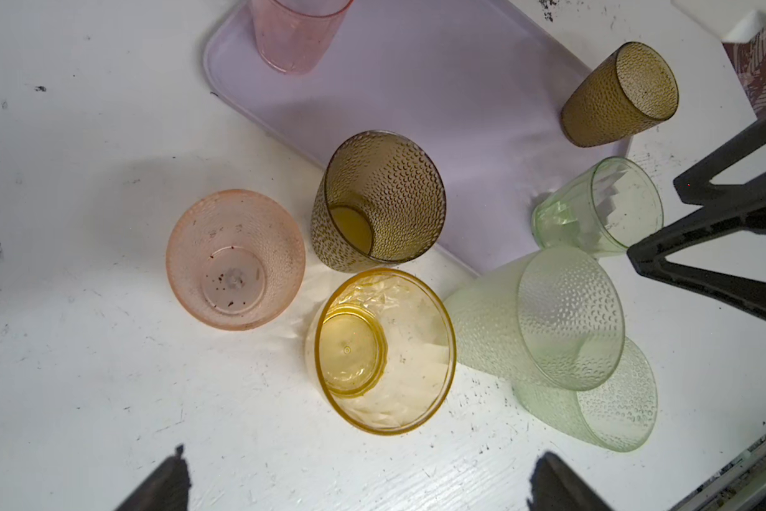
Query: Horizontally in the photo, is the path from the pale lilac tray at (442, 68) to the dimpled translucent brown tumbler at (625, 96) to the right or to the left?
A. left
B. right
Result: B
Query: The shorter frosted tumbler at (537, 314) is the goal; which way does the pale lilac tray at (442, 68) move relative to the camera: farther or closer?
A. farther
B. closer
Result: B
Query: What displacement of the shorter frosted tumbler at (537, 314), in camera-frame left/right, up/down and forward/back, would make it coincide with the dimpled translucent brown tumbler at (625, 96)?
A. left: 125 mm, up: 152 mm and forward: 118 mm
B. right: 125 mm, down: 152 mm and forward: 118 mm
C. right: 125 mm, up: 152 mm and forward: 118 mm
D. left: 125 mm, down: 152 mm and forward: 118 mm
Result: C
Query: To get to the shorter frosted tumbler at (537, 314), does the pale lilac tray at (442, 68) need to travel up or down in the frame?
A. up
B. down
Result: B
